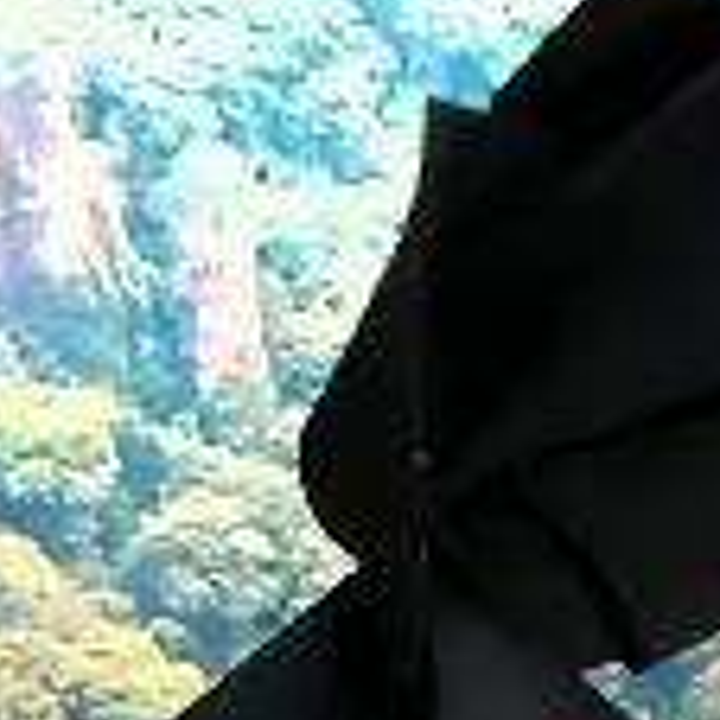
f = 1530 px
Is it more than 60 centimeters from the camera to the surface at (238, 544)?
no
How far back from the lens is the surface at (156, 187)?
37.8 centimeters
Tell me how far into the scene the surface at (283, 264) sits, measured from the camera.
38.4 centimeters
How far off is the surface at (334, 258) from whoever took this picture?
38.3 centimeters
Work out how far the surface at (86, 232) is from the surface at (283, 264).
4.9 centimeters
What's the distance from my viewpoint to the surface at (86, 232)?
38.1 centimeters
